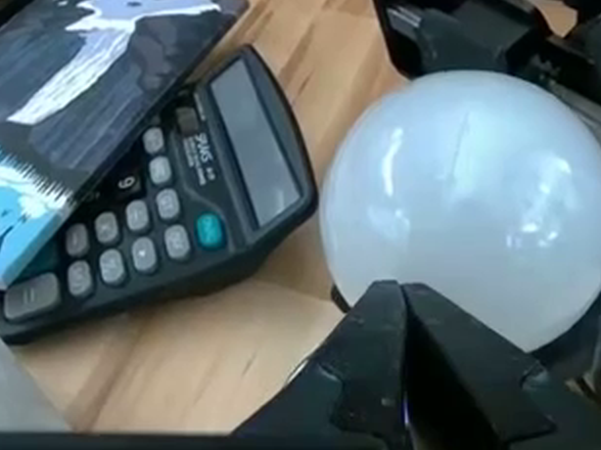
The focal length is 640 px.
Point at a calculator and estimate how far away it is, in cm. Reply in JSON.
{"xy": [208, 194], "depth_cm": 27.2}
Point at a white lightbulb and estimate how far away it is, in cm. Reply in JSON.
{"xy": [468, 204], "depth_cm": 11.6}
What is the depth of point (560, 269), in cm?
11.6
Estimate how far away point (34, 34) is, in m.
0.38
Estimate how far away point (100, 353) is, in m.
0.25
